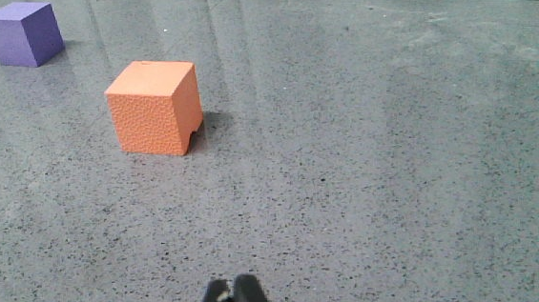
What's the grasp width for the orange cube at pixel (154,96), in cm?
8.5 centimeters

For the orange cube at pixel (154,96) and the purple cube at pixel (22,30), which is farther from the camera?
The purple cube

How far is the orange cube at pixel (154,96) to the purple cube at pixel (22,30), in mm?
285 millimeters

